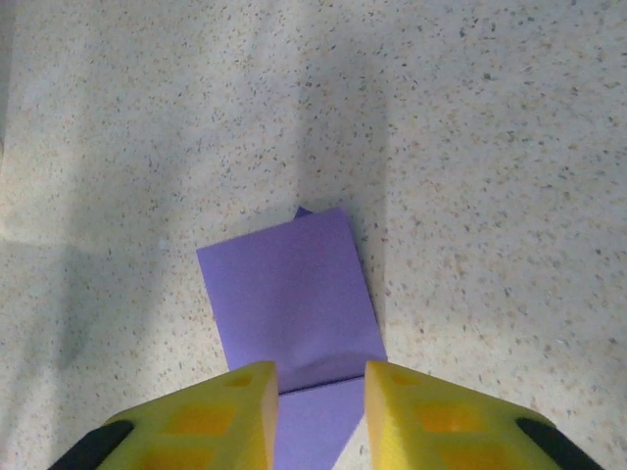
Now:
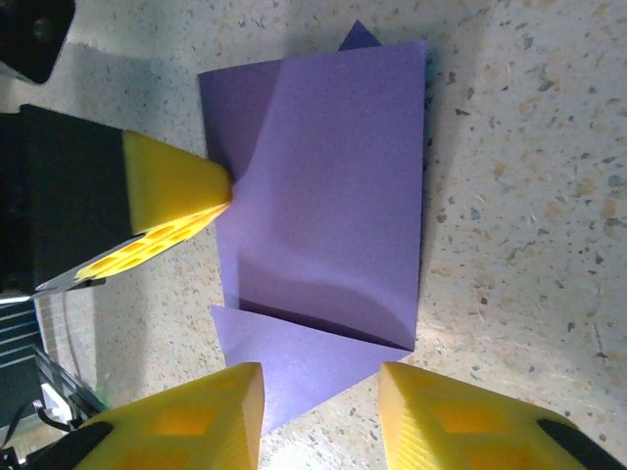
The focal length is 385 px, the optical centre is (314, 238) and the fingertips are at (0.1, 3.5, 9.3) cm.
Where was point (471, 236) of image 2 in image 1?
[405, 298]
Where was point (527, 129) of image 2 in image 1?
[416, 242]
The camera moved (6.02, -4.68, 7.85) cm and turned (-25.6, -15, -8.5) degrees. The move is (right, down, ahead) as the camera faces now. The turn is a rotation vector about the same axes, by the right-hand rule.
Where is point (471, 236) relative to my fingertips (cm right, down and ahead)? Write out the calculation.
Same point in image 1: (405, 298)
Lens distortion: small
Without the rotation = (405, 298) rotated by (25.6, 15, 8.5) degrees = (529, 142)
Disparity in y = 142 − 236 = -94 px
Pixels from centre = 142 − 238 = -96 px
Depth = (focal length × move down − pixels from centre × move ahead) / disparity = (385 × (-4.68) − (-96) × 7.85) / (-94) = (-1801.8 − (-753.6)) / (-94) = -1048.2 / (-94) = 11.2 cm
Right of the camera = (x − centre x) × depth / focal length = (471 − 314) × 11.2 / 385 = 4.6 cm
Down from the camera = (y − centre y) × depth / focal length = (236 − 238) × 11.2 / 385 = -0.1 cm
From the fingertips = (right, down, depth) − fingertips = (4.6, -0.1, 11.2) − (0.1, 3.5, 9.3) = (4.5, -3.6, 1.9) cm
If I closed now, would that point be between the fingertips? no
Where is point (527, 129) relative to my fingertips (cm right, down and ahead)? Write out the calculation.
Same point in image 1: (416, 242)
Lens distortion: small
Without the rotation = (416, 242) rotated by (25.6, 15, 8.5) degrees = (566, 75)
Disparity in y = 75 − 129 = -54 px
Pixels from centre = 75 − 238 = -163 px
Depth = (focal length × move down − pixels from centre × move ahead) / disparity = (385 × (-4.68) − (-163) × 7.85) / (-54) = (-1801.8 − (-1279.55)) / (-54) = -522.25 / (-54) = 9.7 cm
Right of the camera = (x − centre x) × depth / focal length = (527 − 314) × 9.7 / 385 = 5.4 cm
Down from the camera = (y − centre y) × depth / focal length = (129 − 238) × 9.7 / 385 = -2.7 cm
From the fingertips = (right, down, depth) − fingertips = (5.4, -2.7, 9.7) − (0.1, 3.5, 9.3) = (5.3, -6.2, 0.4) cm
If I closed now, would that point be between the fingertips? no
